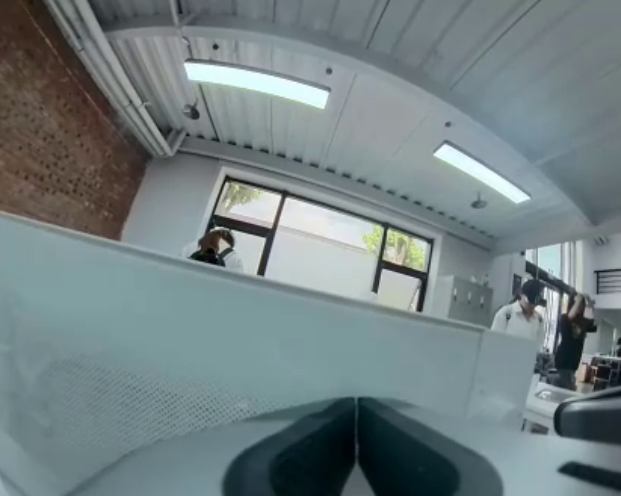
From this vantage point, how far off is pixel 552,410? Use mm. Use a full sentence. In camera coordinates, pixel 552,410 has a depth of 482 mm.
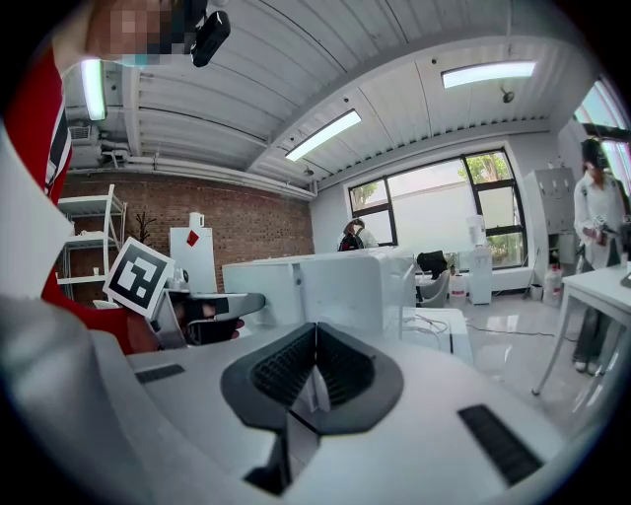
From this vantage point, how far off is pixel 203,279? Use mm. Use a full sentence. In camera coordinates, pixel 203,279 has a depth of 1586 mm.
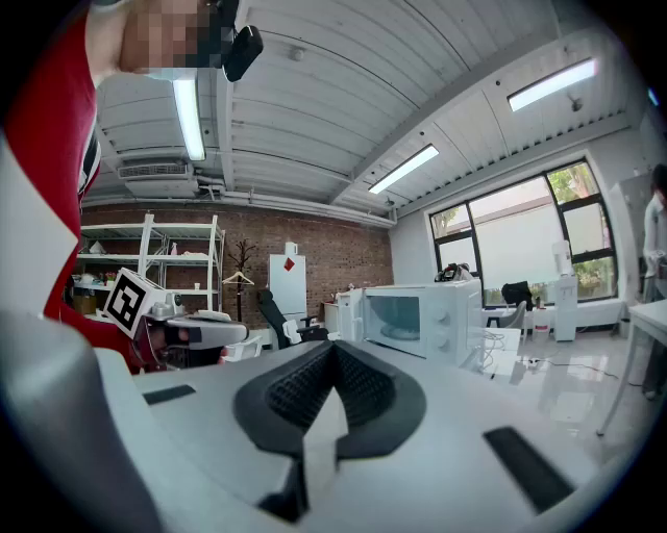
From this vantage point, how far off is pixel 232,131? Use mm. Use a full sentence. In camera coordinates, pixel 232,131 has a depth of 1377 mm.
